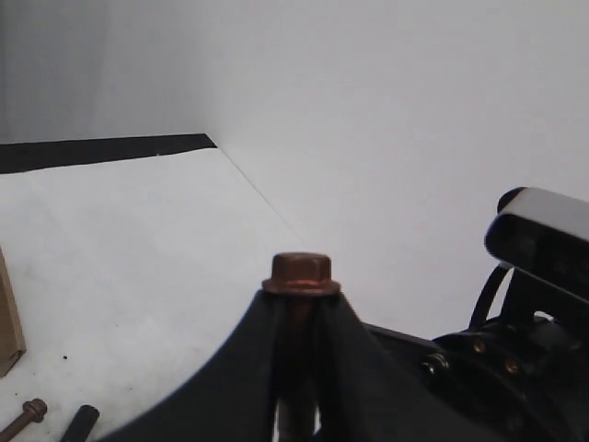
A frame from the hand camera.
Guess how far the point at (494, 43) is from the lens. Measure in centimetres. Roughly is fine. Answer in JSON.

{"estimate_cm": 59}

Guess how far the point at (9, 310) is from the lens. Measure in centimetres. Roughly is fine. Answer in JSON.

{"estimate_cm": 38}

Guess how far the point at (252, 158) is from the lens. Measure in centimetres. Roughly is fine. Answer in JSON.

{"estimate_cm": 83}

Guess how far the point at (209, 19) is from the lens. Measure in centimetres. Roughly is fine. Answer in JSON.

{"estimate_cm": 80}

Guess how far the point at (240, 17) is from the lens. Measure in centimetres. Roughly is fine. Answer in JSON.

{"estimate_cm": 77}

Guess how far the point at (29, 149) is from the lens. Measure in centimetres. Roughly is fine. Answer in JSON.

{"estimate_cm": 57}

